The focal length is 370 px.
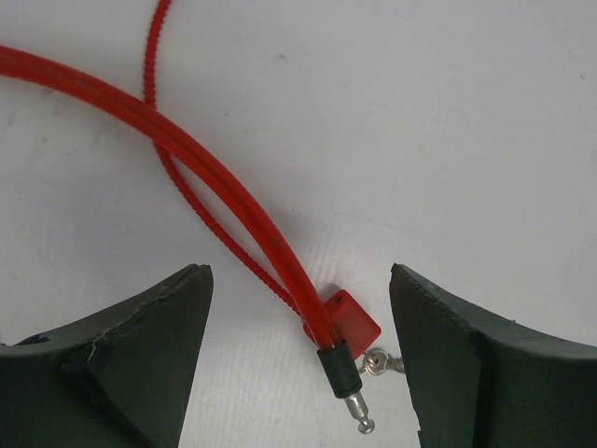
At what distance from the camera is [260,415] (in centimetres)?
21.0

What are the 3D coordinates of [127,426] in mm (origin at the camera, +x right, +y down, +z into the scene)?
(-38, 44, 80)

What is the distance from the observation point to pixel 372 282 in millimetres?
224

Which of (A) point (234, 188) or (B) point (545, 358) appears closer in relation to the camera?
(B) point (545, 358)

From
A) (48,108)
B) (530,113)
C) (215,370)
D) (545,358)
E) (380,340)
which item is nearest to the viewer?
(545,358)

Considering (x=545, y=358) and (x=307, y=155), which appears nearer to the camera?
(x=545, y=358)

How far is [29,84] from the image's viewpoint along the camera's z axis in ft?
0.561

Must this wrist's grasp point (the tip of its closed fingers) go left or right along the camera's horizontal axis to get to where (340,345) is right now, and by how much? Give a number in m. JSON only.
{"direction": "right", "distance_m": 0.021}

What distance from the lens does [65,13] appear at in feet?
0.568

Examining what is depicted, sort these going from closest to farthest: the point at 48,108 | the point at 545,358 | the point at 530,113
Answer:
the point at 545,358 < the point at 48,108 < the point at 530,113

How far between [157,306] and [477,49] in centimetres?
24.7

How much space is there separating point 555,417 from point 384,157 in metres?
0.181

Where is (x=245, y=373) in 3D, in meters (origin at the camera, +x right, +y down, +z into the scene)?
(-0.030, 0.083, 0.206)

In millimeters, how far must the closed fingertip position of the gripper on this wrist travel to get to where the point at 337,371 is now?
68

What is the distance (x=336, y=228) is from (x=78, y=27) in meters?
0.166

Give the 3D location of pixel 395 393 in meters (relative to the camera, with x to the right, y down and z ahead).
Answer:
(0.062, 0.106, 0.233)

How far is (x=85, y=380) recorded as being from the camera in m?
0.064

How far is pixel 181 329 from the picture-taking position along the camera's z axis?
0.113 metres

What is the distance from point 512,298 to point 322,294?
14.1cm

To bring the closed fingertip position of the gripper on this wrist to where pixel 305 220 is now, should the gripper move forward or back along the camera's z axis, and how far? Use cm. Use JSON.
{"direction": "forward", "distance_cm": 6.1}

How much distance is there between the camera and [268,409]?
0.211 m

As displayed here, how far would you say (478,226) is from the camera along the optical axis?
242mm

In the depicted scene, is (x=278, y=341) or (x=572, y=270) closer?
(x=278, y=341)

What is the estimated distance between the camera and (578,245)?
0.266 metres

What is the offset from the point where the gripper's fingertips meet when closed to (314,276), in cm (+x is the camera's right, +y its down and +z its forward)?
(0.9, 1.1, 6.5)

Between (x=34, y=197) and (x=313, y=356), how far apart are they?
6.65 inches

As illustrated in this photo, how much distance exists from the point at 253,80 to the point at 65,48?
91 millimetres
